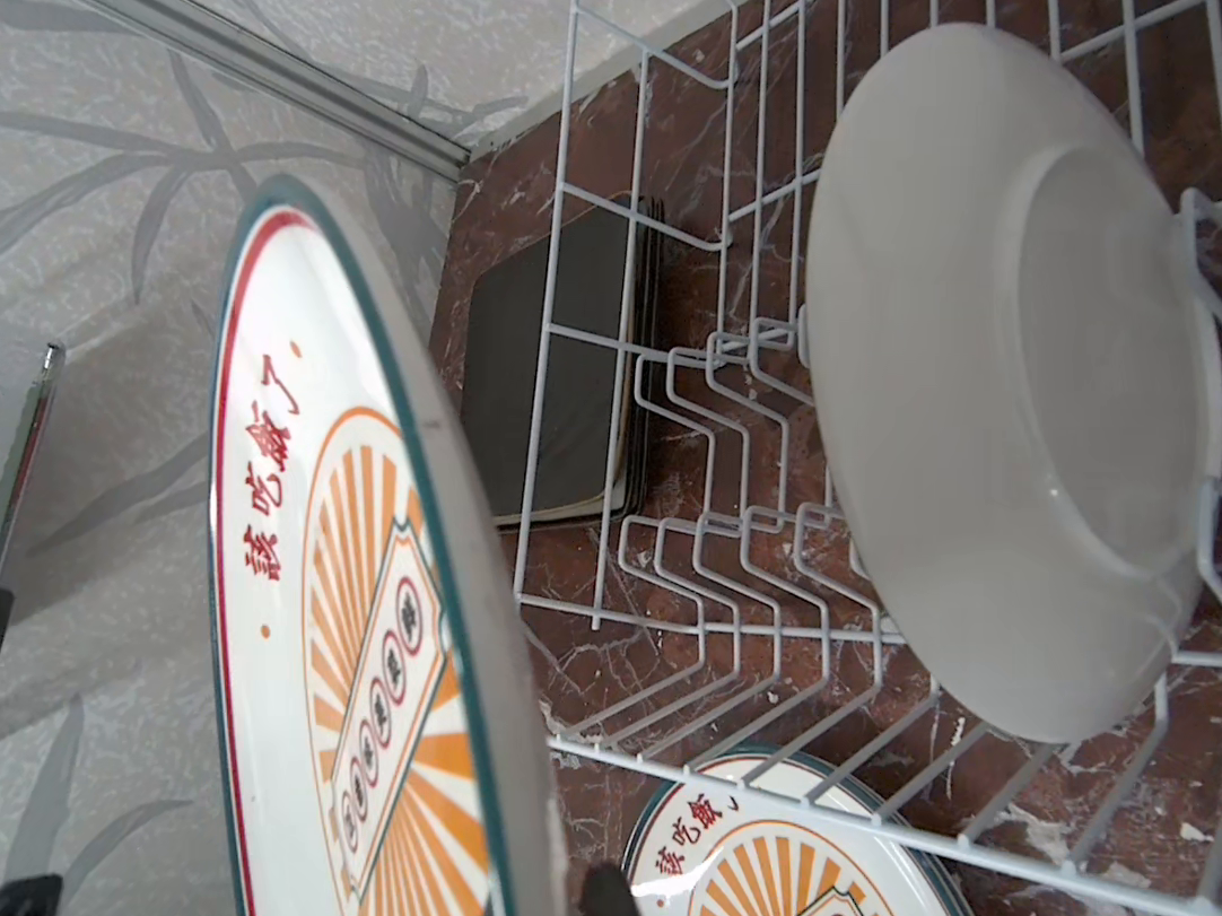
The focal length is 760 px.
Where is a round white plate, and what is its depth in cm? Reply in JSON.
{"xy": [1019, 385], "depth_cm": 18.6}
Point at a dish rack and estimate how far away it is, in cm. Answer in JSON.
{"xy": [740, 583], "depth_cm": 43.0}
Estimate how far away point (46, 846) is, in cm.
67.7
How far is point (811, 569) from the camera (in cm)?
39.3
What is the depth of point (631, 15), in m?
0.618
